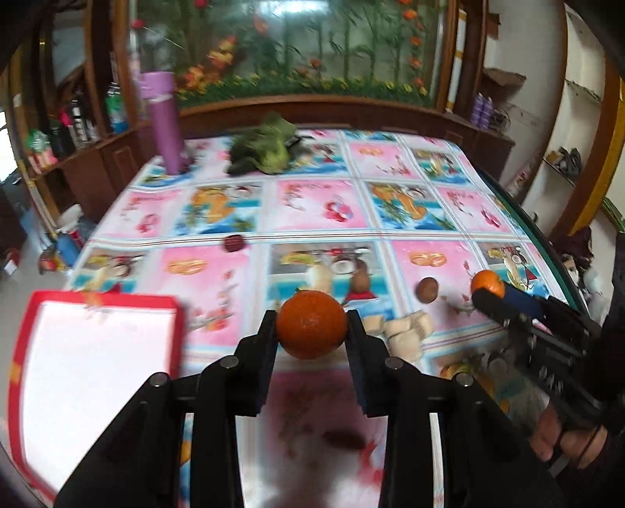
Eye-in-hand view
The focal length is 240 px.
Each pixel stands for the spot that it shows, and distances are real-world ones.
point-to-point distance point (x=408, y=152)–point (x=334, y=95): 84.0 cm
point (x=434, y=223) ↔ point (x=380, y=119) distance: 106.2 cm
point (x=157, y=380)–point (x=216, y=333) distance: 14.6 cm
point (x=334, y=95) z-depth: 103.8 cm
